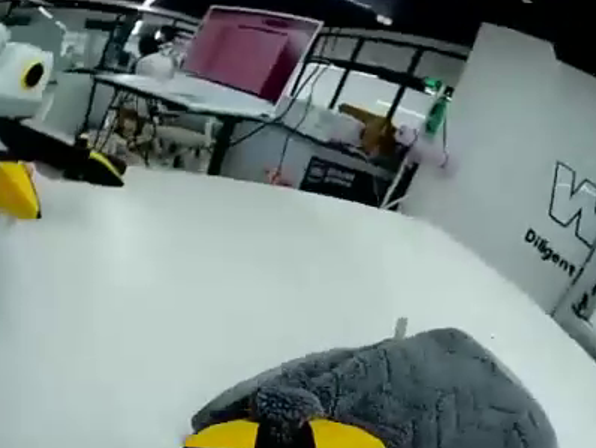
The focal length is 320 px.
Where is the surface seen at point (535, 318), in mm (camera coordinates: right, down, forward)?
(617, 215, 620)

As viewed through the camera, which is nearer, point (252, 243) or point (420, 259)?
point (252, 243)

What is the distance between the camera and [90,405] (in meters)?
0.111

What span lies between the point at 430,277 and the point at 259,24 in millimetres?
662

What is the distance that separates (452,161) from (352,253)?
2445 millimetres

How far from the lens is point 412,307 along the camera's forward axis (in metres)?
0.352

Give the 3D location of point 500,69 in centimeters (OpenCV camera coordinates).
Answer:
(173.6, -140.0, 208.7)

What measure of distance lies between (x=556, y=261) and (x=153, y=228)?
105.90 inches

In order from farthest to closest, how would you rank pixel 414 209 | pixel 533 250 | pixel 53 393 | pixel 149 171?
1. pixel 414 209
2. pixel 533 250
3. pixel 149 171
4. pixel 53 393

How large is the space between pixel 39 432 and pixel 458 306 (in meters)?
0.502

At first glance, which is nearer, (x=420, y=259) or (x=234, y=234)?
(x=234, y=234)

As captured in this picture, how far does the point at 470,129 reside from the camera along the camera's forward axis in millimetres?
2316

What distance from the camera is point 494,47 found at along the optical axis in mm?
2089

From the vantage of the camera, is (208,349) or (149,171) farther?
(149,171)

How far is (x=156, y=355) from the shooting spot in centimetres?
15.8

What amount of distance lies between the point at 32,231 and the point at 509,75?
303.6cm

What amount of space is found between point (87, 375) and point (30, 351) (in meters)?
0.038

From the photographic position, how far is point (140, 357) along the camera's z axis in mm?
151

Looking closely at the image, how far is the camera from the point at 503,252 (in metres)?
2.200

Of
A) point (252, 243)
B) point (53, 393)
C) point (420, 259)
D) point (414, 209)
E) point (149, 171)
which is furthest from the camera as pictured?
point (414, 209)

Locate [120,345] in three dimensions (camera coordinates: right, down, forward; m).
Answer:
(-0.103, 0.067, 0.152)

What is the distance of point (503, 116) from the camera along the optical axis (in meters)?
2.128

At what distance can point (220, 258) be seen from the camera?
273 mm
